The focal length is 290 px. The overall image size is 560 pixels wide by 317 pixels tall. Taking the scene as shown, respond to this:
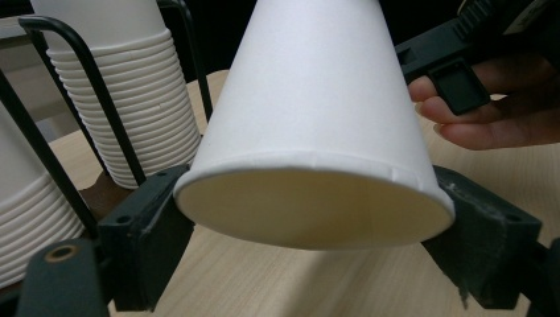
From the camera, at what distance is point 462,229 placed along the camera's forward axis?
68 millimetres

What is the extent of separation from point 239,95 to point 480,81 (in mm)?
137

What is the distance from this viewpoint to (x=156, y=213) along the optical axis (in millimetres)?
70

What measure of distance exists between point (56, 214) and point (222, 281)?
100 millimetres

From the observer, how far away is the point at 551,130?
14.7cm

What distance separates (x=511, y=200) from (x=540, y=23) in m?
0.11

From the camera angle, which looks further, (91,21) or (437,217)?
(91,21)

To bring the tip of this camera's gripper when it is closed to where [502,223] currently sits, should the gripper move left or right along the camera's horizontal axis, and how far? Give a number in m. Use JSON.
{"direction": "right", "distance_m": 0.036}

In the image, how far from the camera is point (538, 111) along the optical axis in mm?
152

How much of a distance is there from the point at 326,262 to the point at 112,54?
16.7 cm

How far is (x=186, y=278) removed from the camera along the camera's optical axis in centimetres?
15.5

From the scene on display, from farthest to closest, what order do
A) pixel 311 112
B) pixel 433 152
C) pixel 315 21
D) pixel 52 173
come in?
pixel 433 152, pixel 52 173, pixel 315 21, pixel 311 112

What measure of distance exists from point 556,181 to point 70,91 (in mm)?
324

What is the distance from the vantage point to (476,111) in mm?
155

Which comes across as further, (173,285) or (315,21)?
(173,285)

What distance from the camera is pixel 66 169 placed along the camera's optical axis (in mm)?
264

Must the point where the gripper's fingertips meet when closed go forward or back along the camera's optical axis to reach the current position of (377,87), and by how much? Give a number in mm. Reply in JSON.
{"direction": "back", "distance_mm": 46}

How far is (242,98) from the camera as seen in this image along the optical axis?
67mm

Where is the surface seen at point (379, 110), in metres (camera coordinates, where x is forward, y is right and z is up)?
(0.062, 0.022, 0.010)

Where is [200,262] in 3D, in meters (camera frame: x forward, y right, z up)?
(0.164, -0.045, -0.060)

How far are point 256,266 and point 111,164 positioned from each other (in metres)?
0.12

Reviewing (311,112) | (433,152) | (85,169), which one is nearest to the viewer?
(311,112)

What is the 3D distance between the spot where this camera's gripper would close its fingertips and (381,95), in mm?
53

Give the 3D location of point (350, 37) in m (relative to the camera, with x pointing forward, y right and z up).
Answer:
(0.075, 0.019, 0.032)

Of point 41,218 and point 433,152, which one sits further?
point 433,152

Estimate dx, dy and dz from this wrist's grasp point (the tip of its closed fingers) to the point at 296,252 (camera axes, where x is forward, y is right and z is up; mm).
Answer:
(50, -1, -48)

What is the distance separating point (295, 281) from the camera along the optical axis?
148 millimetres
